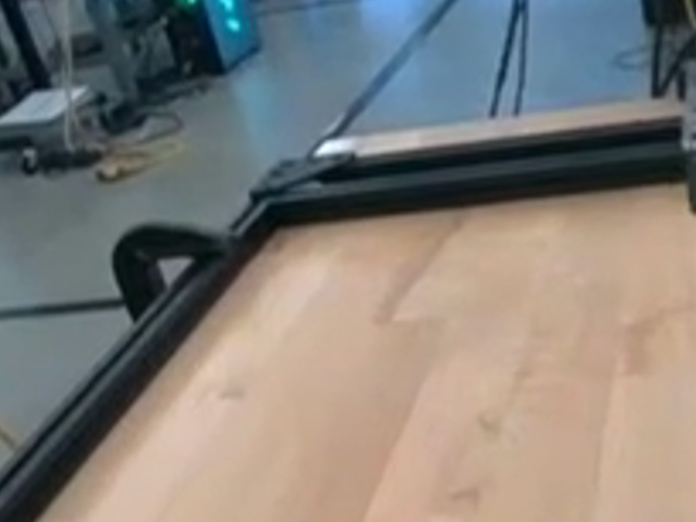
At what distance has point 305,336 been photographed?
2.015ft

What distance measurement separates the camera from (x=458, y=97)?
3858 millimetres

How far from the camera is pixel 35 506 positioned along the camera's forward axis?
20.07 inches

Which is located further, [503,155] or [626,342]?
[503,155]

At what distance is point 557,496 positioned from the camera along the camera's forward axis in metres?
0.420

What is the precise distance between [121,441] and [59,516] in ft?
0.193

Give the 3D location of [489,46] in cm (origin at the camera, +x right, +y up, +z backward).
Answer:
(56.1, 82.3, -438.4)

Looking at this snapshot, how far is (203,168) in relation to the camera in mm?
3836

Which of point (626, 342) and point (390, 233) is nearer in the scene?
point (626, 342)

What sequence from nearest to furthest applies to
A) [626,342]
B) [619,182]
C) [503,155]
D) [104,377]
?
[626,342] → [104,377] → [619,182] → [503,155]

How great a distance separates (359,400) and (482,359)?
0.062 m

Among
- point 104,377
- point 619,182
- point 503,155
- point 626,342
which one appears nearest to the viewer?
point 626,342

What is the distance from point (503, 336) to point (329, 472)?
0.124 metres

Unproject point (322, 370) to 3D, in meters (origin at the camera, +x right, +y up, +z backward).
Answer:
(-0.012, -0.056, -0.571)

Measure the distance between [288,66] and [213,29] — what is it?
32.7 cm

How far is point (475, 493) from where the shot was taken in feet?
1.438

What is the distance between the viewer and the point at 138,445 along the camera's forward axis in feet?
1.800

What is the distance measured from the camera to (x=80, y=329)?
2.860 meters

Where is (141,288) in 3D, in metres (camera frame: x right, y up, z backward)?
(-0.126, -0.020, -0.726)

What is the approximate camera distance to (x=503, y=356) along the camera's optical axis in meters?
0.533

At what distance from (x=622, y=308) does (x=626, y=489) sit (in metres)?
0.151

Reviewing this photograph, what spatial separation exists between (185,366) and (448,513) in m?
0.227
